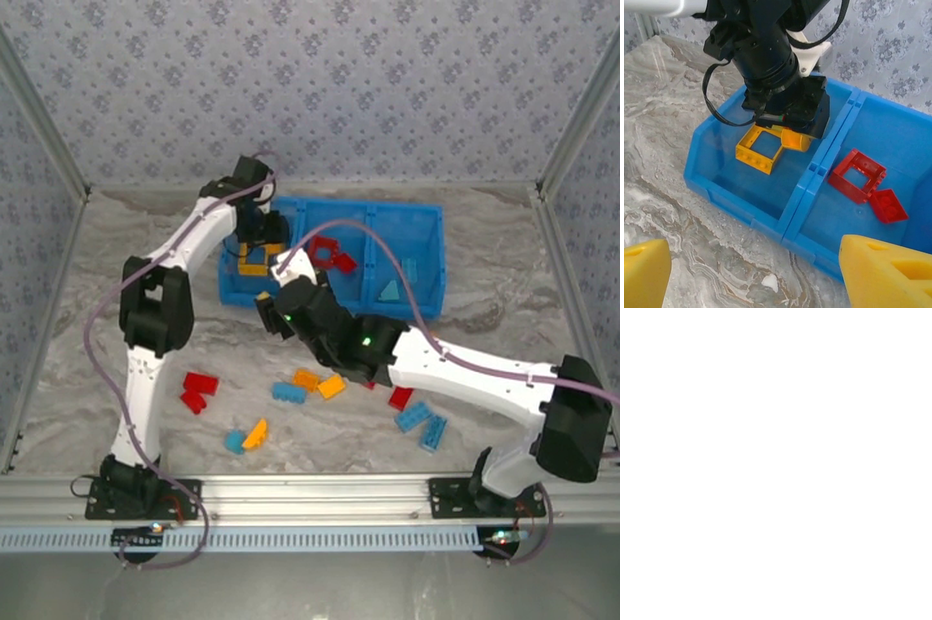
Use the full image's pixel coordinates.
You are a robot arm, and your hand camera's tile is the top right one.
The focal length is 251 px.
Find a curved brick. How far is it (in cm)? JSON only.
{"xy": [797, 138], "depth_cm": 33.4}
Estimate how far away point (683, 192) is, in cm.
38.1
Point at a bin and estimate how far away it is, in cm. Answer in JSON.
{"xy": [739, 205], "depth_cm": 31.1}
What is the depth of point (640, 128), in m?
0.458
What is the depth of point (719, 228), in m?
0.349
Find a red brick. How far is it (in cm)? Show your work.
Location: (887, 205)
Edges: (874, 214), (898, 200)
Size in the image = √((898 − 874)² + (214 − 200)²) = 28 px
Physical size ≈ 3.7 cm
Distance from the camera = focal length × physical size ÷ size in the image = 251 × 3.7 ÷ 28 = 33.2 cm
